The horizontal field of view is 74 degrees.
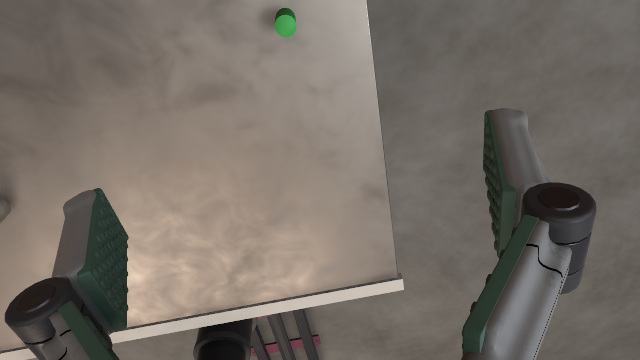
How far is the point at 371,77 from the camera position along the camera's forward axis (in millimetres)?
453

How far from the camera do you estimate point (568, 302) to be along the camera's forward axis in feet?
6.270

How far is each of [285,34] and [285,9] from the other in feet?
0.105

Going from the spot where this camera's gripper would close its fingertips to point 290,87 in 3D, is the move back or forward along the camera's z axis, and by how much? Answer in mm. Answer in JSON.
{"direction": "forward", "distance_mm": 294}

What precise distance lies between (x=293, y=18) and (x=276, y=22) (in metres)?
0.016

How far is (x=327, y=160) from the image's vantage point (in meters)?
0.503

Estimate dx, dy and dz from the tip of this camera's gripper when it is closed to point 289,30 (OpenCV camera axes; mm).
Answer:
(-19, -135, 228)

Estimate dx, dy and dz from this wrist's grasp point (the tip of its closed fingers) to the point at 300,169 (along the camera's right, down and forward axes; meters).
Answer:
(-0.015, -0.011, 0.349)

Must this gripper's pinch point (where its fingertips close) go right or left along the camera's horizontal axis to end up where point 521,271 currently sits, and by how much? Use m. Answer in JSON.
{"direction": "right", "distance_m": 0.051}

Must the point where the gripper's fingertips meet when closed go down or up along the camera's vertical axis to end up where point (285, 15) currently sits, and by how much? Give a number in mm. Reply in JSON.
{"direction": "up", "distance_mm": 147}

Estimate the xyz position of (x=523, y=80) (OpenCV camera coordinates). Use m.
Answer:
(0.639, -0.312, 1.325)

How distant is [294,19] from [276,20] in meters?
0.016

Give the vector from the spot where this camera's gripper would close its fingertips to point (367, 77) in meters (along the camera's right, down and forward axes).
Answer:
(0.060, -0.109, 0.294)

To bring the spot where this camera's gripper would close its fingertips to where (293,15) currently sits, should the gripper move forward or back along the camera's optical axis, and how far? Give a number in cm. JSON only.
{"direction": "forward", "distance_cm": 23.8}

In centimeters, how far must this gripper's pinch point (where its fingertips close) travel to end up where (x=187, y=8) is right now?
31.7

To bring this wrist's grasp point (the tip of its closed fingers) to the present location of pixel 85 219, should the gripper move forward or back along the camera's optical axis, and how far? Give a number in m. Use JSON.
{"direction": "back", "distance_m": 0.023}

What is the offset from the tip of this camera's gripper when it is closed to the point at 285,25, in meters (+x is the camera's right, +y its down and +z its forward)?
(-0.023, -0.139, 0.225)

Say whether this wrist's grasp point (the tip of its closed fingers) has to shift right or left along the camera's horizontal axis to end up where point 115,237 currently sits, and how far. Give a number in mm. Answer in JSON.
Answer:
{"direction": "left", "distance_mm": 63}

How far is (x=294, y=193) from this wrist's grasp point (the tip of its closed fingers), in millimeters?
368

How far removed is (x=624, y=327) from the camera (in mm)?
2041
